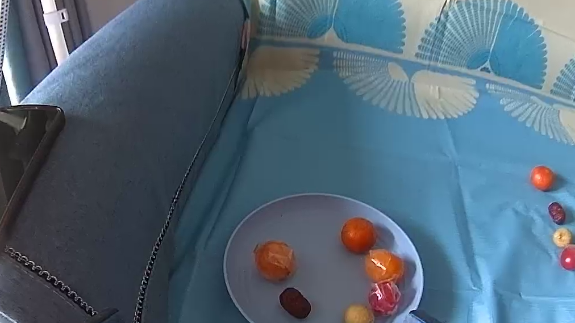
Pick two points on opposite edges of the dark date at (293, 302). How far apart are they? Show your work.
True size ~ 3.2 cm
Endpoints: (282, 291), (307, 316)
Size in pixels = sqrt((307 - 282)**2 + (316 - 291)**2) = 35 px
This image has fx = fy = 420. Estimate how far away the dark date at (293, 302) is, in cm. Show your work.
Distance = focal length * true size / size in pixels = 420 * 3.2 / 35 = 38.4 cm
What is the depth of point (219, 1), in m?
0.615
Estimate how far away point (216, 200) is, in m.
0.489
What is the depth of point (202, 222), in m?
0.462
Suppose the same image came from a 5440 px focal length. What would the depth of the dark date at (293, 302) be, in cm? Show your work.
Distance = focal length * true size / size in pixels = 5440 * 3.2 / 35 = 497.4 cm
